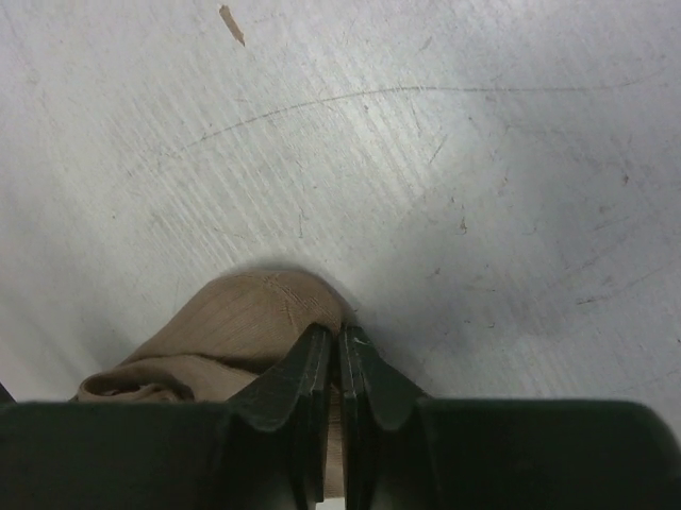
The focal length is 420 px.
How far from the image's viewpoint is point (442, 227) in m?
0.12

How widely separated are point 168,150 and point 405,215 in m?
0.09

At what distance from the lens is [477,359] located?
5.30 inches

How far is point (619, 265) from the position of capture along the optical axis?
10.5cm

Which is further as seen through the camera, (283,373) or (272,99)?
(272,99)

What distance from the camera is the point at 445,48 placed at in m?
0.10

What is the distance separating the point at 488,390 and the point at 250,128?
0.12m

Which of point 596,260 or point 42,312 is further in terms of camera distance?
point 42,312

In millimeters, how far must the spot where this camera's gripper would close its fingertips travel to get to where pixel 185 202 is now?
70

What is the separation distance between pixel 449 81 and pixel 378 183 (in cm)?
3.4

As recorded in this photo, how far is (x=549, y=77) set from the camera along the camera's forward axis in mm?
95

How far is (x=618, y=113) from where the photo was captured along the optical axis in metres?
0.09

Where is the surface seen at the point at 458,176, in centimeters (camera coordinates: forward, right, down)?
(11.4, 3.2, -2.1)

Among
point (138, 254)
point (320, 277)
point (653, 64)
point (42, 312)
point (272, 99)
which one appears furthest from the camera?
point (42, 312)

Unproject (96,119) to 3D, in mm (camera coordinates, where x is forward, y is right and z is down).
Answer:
(166, -97, -54)

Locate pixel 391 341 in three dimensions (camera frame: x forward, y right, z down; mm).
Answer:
(147, 18, 31)

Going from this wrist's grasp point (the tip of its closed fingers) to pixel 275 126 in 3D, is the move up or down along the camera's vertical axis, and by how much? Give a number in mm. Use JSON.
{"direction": "up", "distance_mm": 59}

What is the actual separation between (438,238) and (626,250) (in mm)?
47

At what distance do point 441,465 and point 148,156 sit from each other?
16.2cm

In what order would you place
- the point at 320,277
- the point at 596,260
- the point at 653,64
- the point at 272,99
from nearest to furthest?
the point at 653,64 → the point at 596,260 → the point at 272,99 → the point at 320,277

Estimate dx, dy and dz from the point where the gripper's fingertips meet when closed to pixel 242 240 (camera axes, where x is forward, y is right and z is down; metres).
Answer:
(0.009, -0.033, -0.024)

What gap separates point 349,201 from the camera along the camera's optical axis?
13.1 cm

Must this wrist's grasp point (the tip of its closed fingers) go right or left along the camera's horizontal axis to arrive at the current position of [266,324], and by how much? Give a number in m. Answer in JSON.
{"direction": "left", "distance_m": 0.024}

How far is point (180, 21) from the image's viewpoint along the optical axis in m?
0.13

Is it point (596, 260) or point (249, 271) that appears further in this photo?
point (249, 271)

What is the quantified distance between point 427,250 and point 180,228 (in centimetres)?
10.2

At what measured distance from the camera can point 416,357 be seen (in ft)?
0.47
